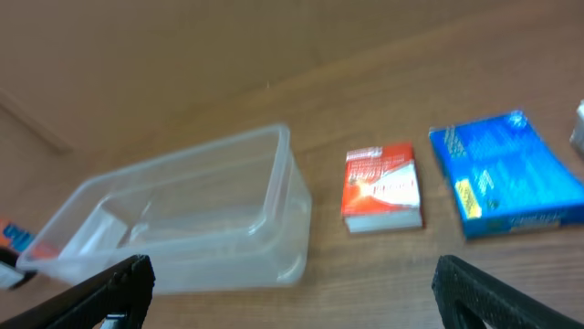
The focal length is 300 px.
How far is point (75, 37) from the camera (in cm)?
64.9
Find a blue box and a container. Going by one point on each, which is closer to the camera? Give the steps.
Blue box: at (517, 191), depth ≈ 22.0 cm
Container: at (203, 208), depth ≈ 40.6 cm
Comparison: 22.0 < 40.6
Answer: blue box
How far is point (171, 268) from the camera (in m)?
0.272
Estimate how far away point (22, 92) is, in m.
0.787
